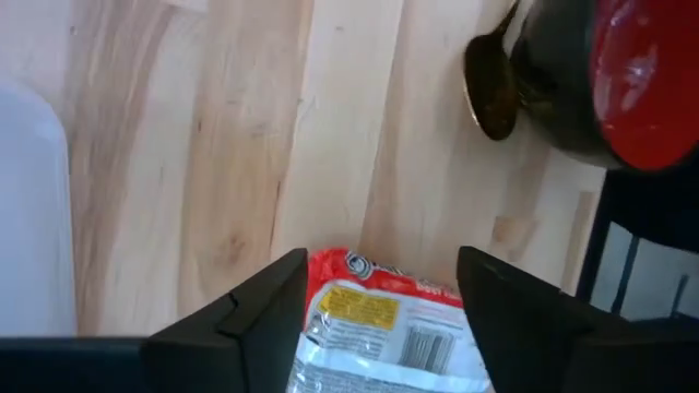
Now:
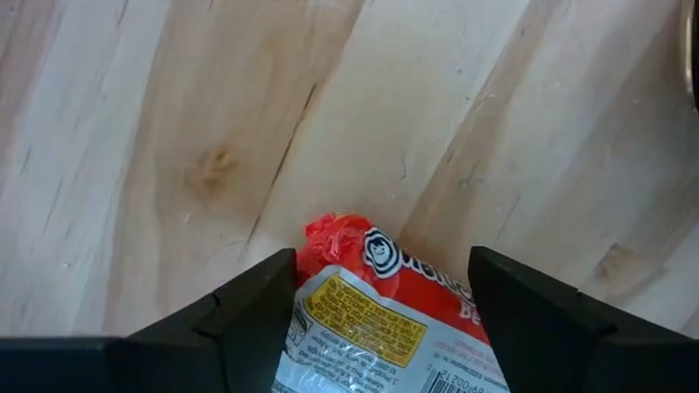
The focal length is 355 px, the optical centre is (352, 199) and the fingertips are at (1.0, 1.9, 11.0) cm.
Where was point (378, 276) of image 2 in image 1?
[361, 279]
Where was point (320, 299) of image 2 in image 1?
[329, 302]
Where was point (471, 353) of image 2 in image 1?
[429, 310]
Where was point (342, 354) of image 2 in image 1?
[353, 332]
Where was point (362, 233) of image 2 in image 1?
[343, 257]
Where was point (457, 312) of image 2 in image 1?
[415, 288]
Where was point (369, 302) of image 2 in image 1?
[362, 295]
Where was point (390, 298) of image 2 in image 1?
[373, 289]
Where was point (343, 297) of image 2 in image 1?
[344, 297]
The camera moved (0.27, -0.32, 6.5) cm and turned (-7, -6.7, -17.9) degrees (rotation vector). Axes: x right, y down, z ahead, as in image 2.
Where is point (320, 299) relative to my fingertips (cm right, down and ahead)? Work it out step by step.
Same point in image 1: (329, 302)
Lens distortion: small
With the camera's turn undone = (329, 302) rotated by (7, 6.7, 17.9) degrees = (347, 251)
Parallax in y = 251 − 299 = -48 px
Pixels from centre = 251 − 199 = 52 px
Depth = (focal length × move down − pixels from centre × move ahead) / parallax = (355 × (-0.32) − 52 × 6.5) / (-48) = (-113.6 − 338) / (-48) = -451.6 / (-48) = 9.4 cm
Right of the camera = (x − centre x) × depth / focal length = (320 − 352) × 9.4 / 355 = -0.8 cm
Down from the camera = (y − centre y) × depth / focal length = (299 − 199) × 9.4 / 355 = 2.6 cm
Offset = (right, down, depth) − fingertips = (-0.8, 2.6, 9.4) − (1.0, 1.9, 11.0) = (-1.8, 0.7, -1.6) cm
Would closing now pinch that exact spot? yes
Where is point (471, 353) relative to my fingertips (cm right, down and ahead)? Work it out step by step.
Same point in image 1: (429, 310)
Lens distortion: small
With the camera's turn undone = (429, 310) rotated by (7, 6.7, 17.9) degrees = (438, 291)
Parallax in y = 291 − 353 = -62 px
Pixels from centre = 291 − 199 = 92 px
Depth = (focal length × move down − pixels from centre × move ahead) / parallax = (355 × (-0.32) − 92 × 6.5) / (-62) = (-113.6 − 598) / (-62) = -711.6 / (-62) = 11.5 cm
Right of the camera = (x − centre x) × depth / focal length = (471 − 352) × 11.5 / 355 = 3.9 cm
Down from the camera = (y − centre y) × depth / focal length = (353 − 199) × 11.5 / 355 = 5.0 cm
Offset = (right, down, depth) − fingertips = (3.9, 5.0, 11.5) − (1.0, 1.9, 11.0) = (2.9, 3.1, 0.5) cm
Would closing now pinch that exact spot? no
